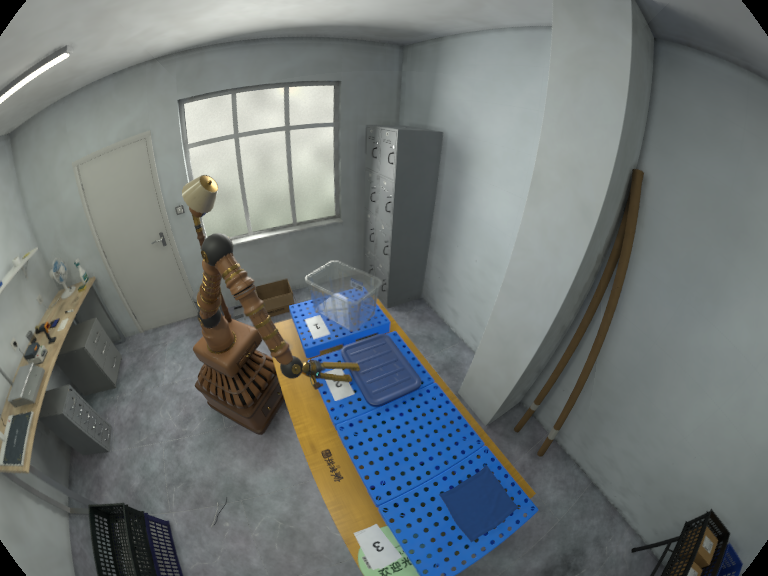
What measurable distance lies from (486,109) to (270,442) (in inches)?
112.80

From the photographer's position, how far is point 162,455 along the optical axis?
1.377m

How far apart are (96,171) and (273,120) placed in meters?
1.786

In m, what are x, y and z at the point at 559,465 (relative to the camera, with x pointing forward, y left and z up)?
(1.521, -1.352, -1.368)

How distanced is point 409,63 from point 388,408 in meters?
2.914

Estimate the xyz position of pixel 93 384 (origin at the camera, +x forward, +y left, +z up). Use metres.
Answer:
(1.533, 2.901, -0.964)

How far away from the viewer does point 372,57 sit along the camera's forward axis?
202.6cm

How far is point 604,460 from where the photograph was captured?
4.141 ft

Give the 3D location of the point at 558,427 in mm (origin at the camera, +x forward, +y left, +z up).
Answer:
(1454, -1186, -948)

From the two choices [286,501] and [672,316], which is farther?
[286,501]

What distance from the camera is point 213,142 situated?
189.9cm

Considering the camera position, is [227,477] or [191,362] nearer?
[227,477]

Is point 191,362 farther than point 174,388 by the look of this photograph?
Yes

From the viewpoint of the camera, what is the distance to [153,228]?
1.945m

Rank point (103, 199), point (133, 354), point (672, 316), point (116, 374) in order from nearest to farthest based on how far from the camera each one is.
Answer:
point (672, 316), point (103, 199), point (116, 374), point (133, 354)

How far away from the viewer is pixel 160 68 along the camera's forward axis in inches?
47.53

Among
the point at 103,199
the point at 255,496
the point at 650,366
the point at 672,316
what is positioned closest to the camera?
the point at 672,316

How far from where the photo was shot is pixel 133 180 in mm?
1610

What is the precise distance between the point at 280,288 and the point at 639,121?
329.0 centimetres

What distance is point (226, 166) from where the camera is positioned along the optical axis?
6.930 ft

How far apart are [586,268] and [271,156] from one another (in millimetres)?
2634

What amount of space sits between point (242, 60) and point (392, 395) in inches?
107.34

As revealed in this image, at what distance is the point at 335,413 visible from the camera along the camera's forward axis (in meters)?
1.143
